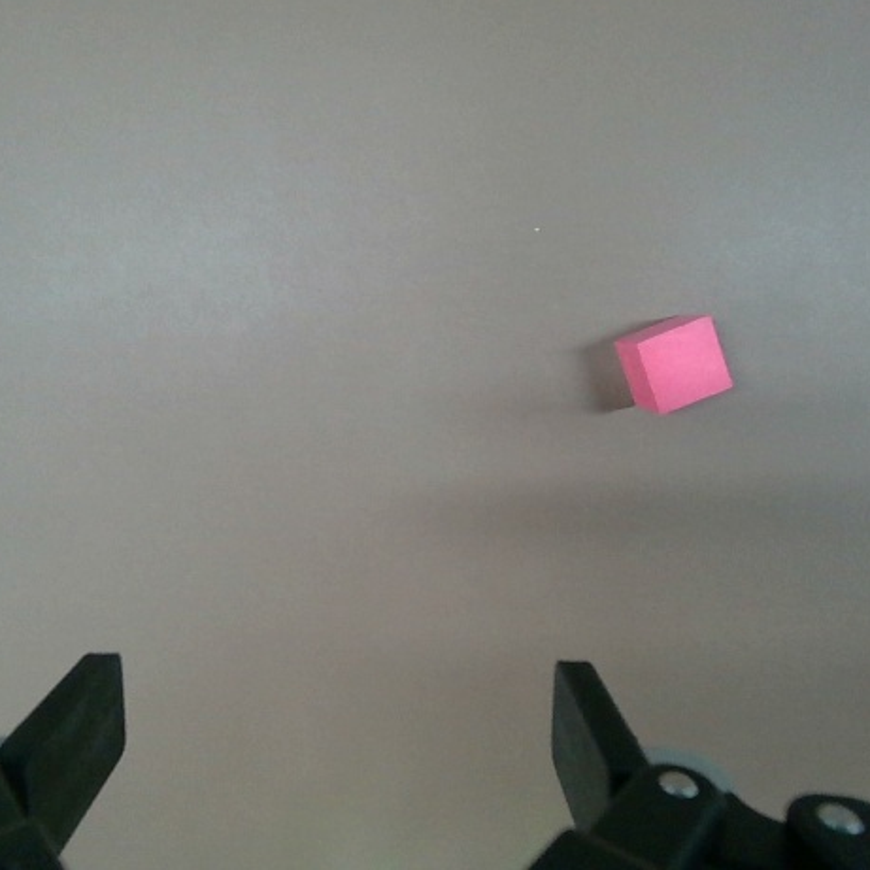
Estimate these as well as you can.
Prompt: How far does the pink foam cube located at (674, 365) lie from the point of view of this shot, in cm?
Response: I'd say 55.8 centimetres.

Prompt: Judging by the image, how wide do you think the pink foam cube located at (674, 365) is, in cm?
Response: It's about 7.1 centimetres across.

